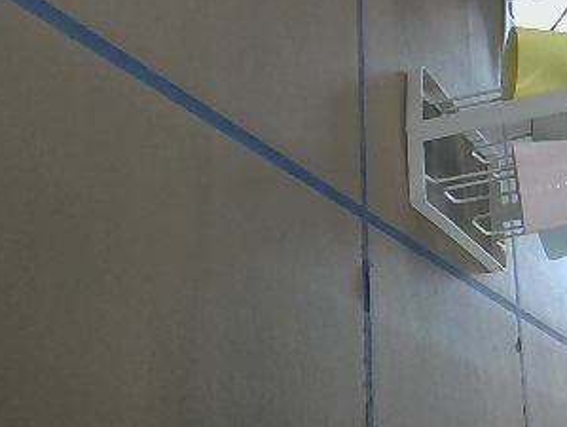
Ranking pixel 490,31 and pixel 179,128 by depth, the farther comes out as pixel 490,31.
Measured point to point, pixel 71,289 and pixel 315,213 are 26.1 cm apart.
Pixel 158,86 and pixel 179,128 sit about 2.6 cm from each other.
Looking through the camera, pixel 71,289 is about 38.4 cm away.
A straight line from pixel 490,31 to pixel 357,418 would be 63.0 cm long.
